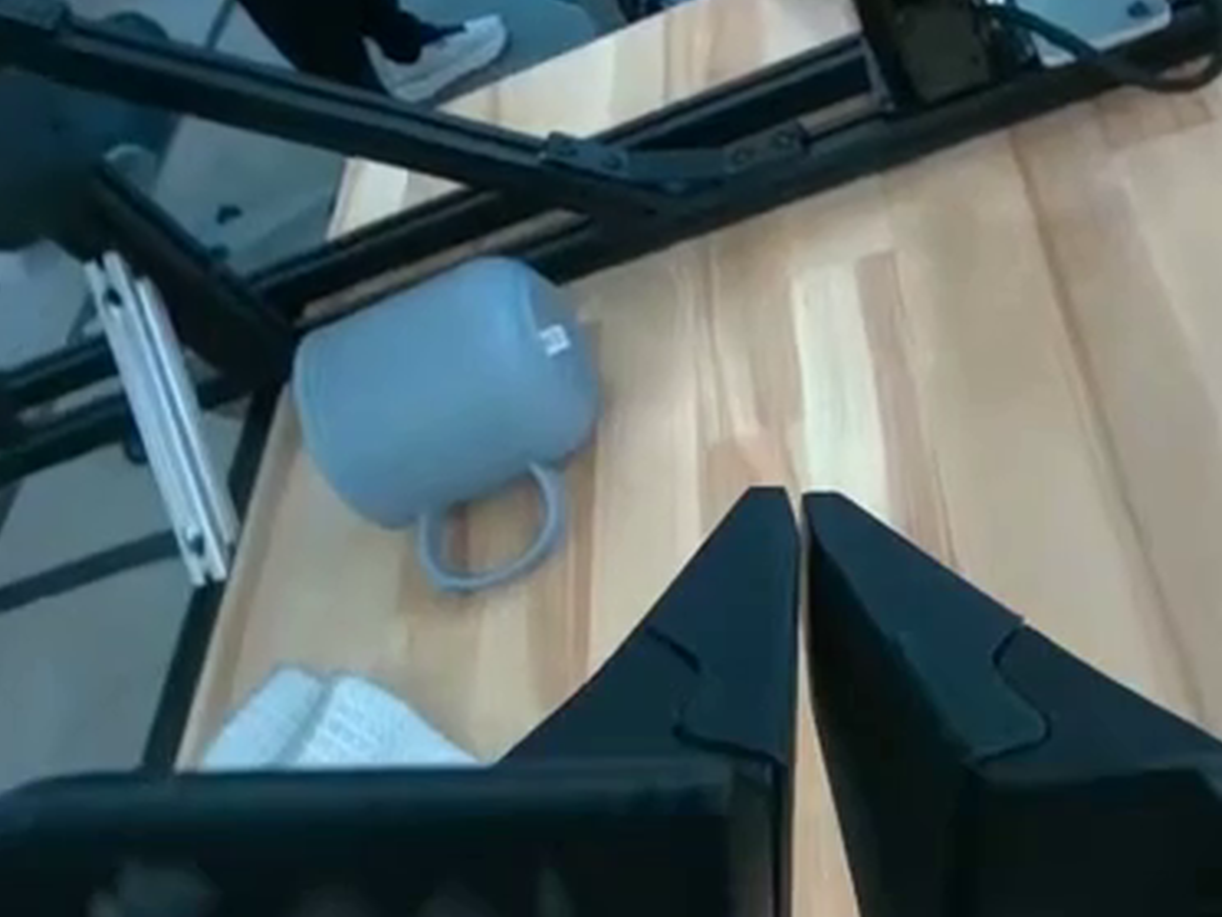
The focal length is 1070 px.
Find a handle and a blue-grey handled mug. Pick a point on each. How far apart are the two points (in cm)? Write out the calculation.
Handle: pixel (464, 583), depth ~ 40.7 cm
Blue-grey handled mug: pixel (441, 376), depth ~ 38.0 cm
Gap in the image plane ~ 7.9 cm
Depth gap = 40.7 - 38.0 = 2.7 cm
Distance = sqrt(gap in the image plane**2 + depth gap**2) = sqrt(7.9**2 + 2.7**2) = 8.3 cm
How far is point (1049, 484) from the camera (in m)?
0.336
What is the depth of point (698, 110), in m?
0.495
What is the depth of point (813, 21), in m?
0.538
